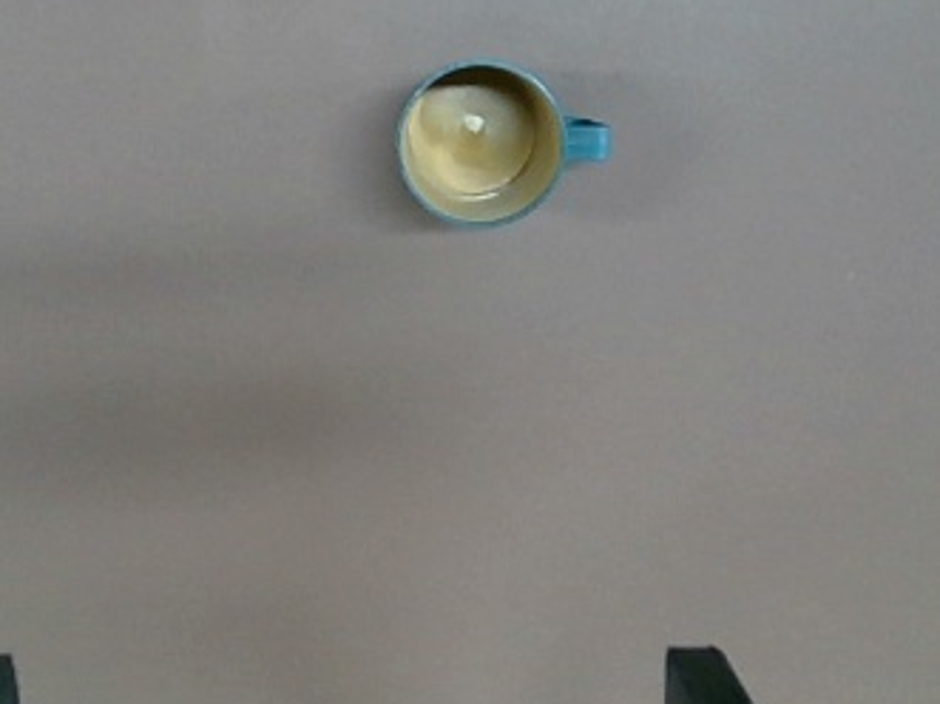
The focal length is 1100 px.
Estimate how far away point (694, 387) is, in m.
0.655
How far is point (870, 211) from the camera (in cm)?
63.1
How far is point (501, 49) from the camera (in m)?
0.619
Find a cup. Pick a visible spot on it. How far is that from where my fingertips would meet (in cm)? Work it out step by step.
Where the fingertips would meet: pixel (343, 671), depth ≈ 16.4 cm
Cup: pixel (487, 143), depth ≈ 62.5 cm
Forward = object depth - fingertip depth = 62.5 - 16.4 = 46.1 cm
Right of the fingertips ≈ 5.1 cm
Down from the fingertips ≈ -13.2 cm
Distance = sqrt(forward^2 + right^2 + down^2) = sqrt(46.1^2 + 5.1^2 + (-13.2)^2) = 48.2 cm
